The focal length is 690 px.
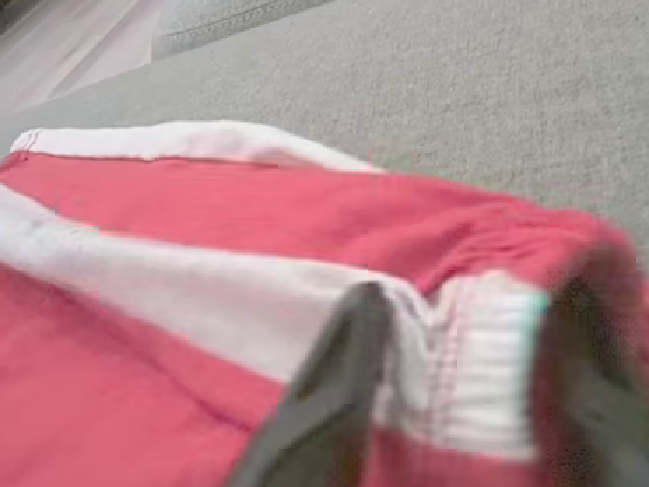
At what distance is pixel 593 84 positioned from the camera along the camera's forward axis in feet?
0.565

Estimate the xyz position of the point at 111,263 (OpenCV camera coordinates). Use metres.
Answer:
(-0.048, 0.005, 0.172)

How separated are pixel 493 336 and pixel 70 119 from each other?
0.314m

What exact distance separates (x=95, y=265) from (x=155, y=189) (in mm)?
44

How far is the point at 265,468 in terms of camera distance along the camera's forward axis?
0.081 metres

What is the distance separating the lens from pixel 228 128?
0.219m

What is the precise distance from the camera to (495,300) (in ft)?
0.302

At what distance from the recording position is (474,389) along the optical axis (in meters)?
0.089

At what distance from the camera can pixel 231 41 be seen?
35.5cm

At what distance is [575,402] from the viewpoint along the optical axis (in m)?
0.081

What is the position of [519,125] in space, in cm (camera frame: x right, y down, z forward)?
(5.0, -3.1, 17.4)

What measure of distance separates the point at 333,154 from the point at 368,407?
0.353 feet

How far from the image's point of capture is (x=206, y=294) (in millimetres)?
149

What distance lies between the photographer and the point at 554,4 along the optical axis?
0.218 meters

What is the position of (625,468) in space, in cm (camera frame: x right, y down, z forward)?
(3.3, 2.5, 7.1)

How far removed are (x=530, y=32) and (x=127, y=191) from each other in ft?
0.440

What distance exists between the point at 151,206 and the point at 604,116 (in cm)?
12.5

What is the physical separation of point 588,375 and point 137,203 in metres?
0.156
